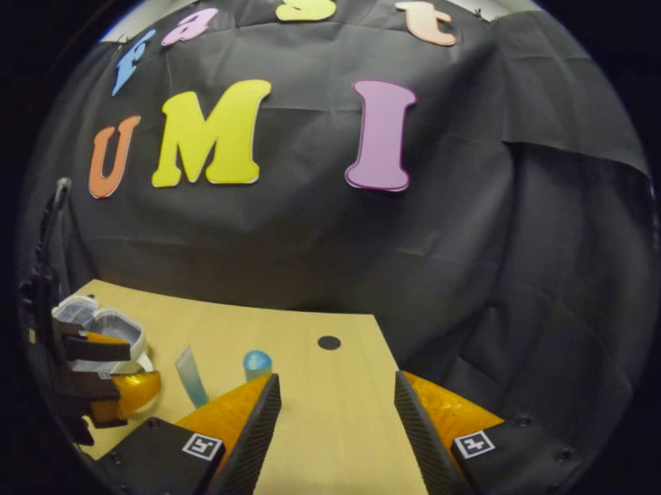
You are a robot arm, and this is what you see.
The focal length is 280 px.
the point at (158, 184) depth value	685 mm.
the point at (180, 175) distance from lens	683 mm.
the point at (353, 216) depth (from camera)	717 mm.
measured depth of the point at (455, 292)	789 mm.
measured distance the point at (180, 175) to the point at (266, 134)	274 mm.
